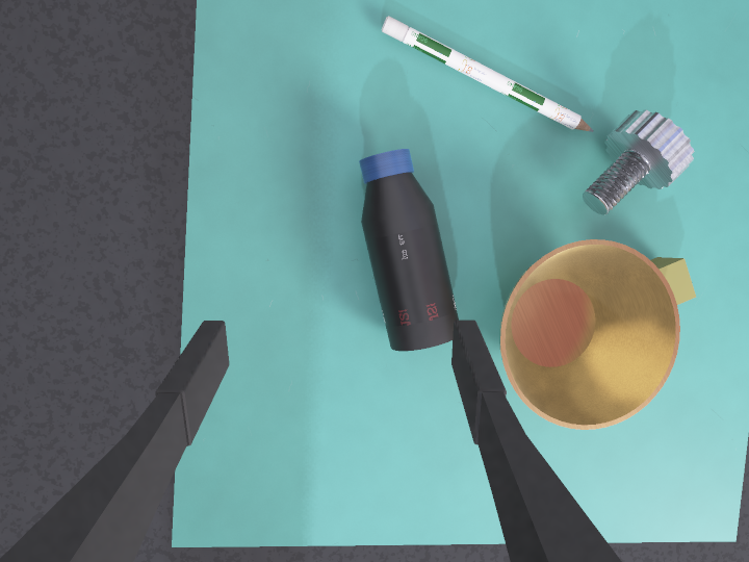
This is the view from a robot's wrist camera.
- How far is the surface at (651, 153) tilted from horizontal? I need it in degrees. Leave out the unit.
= 89
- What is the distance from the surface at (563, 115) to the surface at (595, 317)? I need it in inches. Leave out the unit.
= 5.2
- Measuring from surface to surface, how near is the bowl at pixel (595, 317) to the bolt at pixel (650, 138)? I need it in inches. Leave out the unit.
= 1.0
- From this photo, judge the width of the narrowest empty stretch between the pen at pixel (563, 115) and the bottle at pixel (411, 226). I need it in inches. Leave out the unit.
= 2.5
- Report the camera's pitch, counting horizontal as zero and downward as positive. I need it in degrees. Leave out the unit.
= 81
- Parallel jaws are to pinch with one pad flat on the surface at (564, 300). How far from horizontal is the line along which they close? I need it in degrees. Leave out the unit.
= 90
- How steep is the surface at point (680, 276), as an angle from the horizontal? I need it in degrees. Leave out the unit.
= 0
